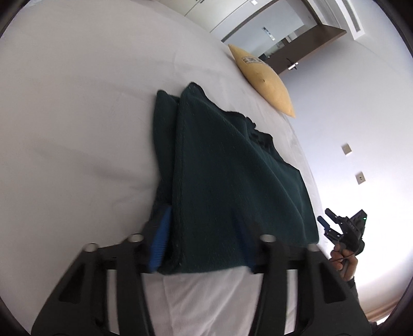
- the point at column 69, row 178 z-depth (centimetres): 10.2
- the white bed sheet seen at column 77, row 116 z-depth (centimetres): 12.5
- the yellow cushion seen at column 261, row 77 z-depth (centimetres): 62.3
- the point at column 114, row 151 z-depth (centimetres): 14.4
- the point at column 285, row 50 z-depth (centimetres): 202.8
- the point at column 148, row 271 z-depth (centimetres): 6.4
